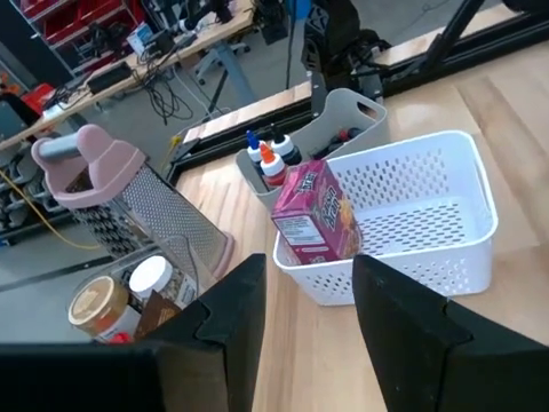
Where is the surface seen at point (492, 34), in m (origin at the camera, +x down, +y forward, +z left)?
(-0.275, 0.589, -0.350)

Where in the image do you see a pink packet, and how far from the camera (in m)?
[315,212], 0.326 m

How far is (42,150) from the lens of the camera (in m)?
0.424

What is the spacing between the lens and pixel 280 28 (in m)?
2.048

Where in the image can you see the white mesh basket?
(423, 218)

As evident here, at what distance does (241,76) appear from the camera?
93.26 inches

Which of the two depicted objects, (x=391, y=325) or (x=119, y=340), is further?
(x=119, y=340)

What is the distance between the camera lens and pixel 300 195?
0.333 metres

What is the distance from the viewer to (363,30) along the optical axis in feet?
2.400

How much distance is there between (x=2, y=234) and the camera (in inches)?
123.33

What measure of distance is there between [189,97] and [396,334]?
11.385ft

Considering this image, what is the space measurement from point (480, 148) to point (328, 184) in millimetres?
228

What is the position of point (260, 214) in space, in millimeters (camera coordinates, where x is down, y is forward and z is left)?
(13, 556, 21)

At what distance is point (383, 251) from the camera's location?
40.8cm

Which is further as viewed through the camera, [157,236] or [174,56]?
[174,56]

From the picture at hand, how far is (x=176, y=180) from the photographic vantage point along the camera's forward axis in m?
0.751

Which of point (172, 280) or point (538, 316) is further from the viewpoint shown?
point (172, 280)

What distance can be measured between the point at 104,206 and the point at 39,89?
8.612 ft

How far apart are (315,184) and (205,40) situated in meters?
1.779
